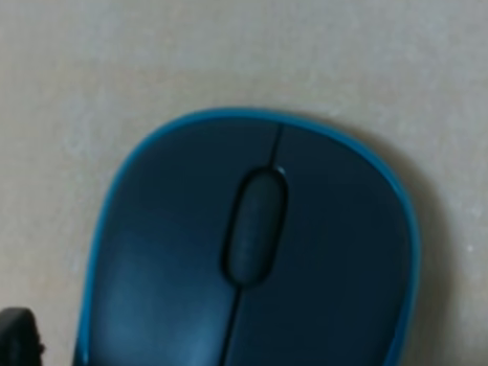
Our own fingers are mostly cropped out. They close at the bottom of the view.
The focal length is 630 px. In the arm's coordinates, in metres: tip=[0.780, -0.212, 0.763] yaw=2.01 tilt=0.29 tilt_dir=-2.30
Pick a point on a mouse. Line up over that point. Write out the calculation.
Mouse: at (252, 273)
Spot straight below the gripper: (282, 353)
Offset right in the image: about -0.005 m
Offset up in the image: about 0.018 m
Image right, in the arm's axes = (cos(yaw), sin(yaw)) = (cos(2.01), sin(2.01)) = (-0.425, 0.905)
Image up, in the arm's axes = (-sin(yaw), cos(yaw)) = (-0.905, -0.425)
Move = offset right * image right + offset up * image up = -0.005 * (-0.425, 0.905) + 0.018 * (-0.905, -0.425) = (-0.014, -0.012) m
New position = tip + move = (0.780, -0.212) + (-0.014, -0.012) = (0.766, -0.224) m
Length of the move = sqrt((-0.014)^2 + (-0.012)^2) = 0.018 m
Lined up before the move (within 0.02 m)? 0.018 < 0.02, so yes
